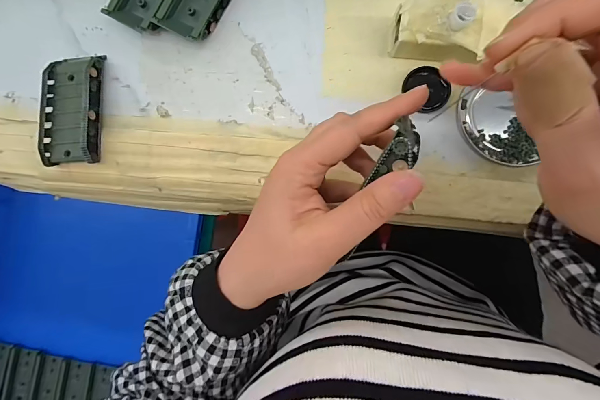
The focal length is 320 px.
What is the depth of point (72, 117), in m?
0.257
